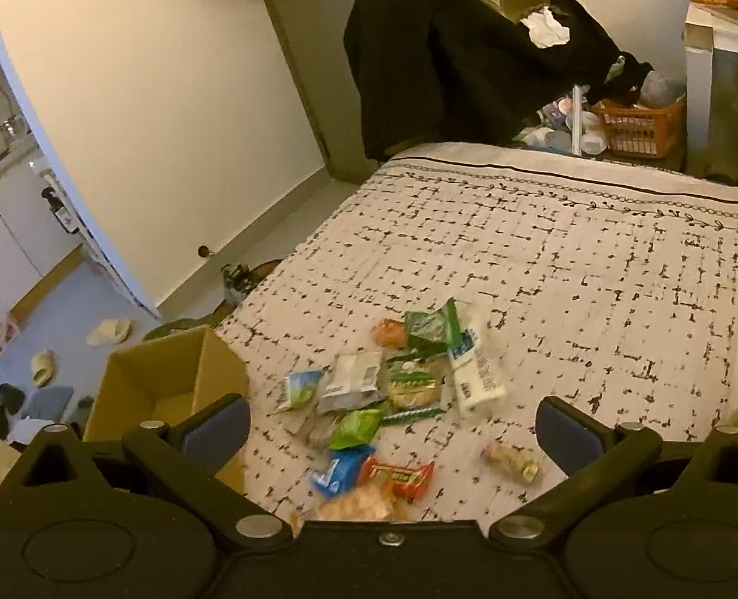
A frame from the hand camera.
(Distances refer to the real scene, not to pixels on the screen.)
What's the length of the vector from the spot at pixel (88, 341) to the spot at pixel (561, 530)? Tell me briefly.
1.886 metres or so.
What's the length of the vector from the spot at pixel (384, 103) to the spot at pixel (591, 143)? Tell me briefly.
0.374 metres or so.
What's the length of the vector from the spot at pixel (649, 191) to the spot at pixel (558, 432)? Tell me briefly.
0.552 metres or so.
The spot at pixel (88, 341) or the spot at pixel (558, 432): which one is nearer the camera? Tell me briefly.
The nearer one is the spot at pixel (558, 432).
